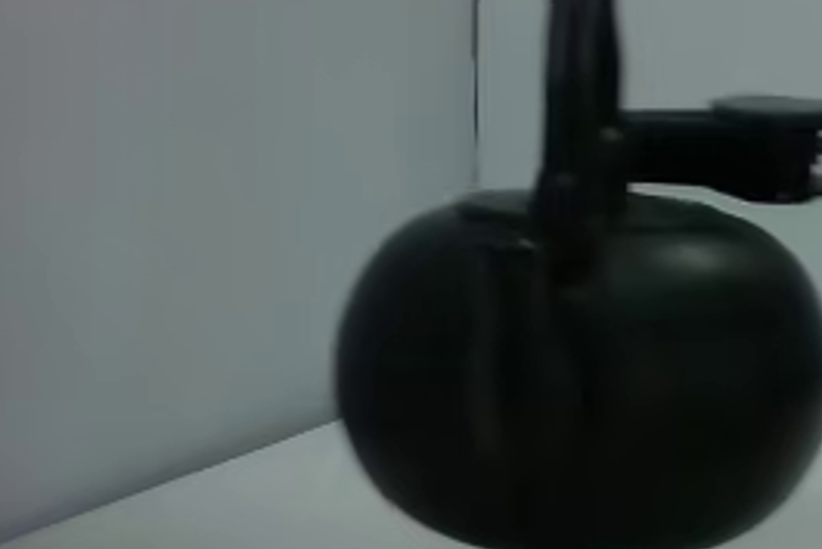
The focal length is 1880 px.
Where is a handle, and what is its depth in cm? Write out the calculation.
Pixel: (581, 103)
Endpoints: (545, 113), (622, 119)
Apparent size = √((622 − 545)² + (119 − 113)²) = 77 px
Physical size ≈ 1.8 cm
Distance = focal length × physical size / apparent size = 1880 × 1.8 / 77 = 43.9 cm
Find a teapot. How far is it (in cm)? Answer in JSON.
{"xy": [587, 379], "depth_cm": 42.4}
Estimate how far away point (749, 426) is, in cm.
43.5
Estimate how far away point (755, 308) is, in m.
0.437
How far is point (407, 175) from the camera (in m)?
0.919
